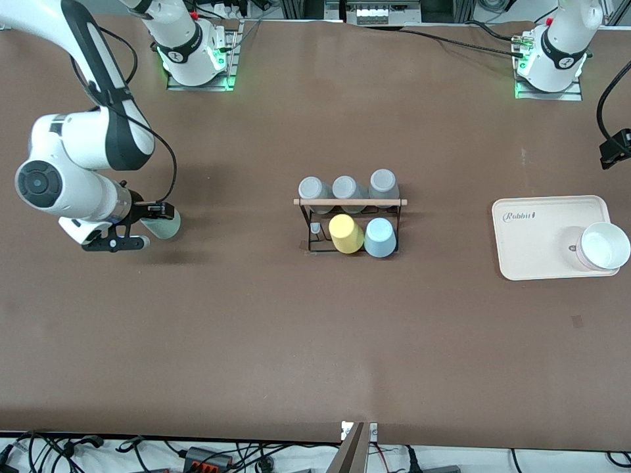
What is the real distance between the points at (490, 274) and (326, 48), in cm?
83.0
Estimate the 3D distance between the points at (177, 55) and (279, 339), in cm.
81.1
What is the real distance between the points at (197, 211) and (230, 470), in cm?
63.3
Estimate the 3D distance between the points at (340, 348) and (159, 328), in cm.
44.3
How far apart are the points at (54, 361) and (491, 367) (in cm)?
103.6
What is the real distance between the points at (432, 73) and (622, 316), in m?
0.835
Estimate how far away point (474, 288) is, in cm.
107.4
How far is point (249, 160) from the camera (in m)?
1.192
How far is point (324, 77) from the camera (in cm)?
126.7
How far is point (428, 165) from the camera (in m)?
1.188
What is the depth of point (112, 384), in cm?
100.3
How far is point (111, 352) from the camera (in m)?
1.021
